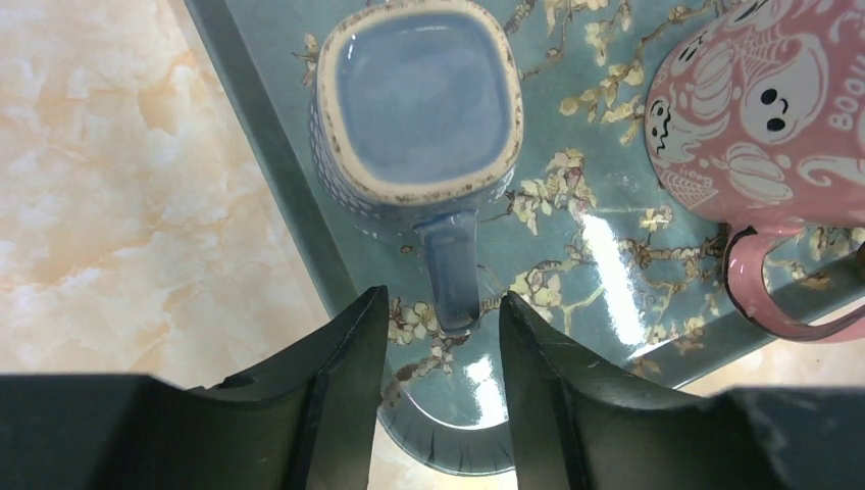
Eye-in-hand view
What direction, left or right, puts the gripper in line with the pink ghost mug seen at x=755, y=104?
right
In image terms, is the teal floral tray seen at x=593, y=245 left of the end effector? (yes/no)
no
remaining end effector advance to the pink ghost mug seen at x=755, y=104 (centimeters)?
3.5
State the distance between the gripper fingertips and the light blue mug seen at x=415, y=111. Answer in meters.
0.069
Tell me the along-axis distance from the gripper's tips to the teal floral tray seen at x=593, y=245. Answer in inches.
1.6
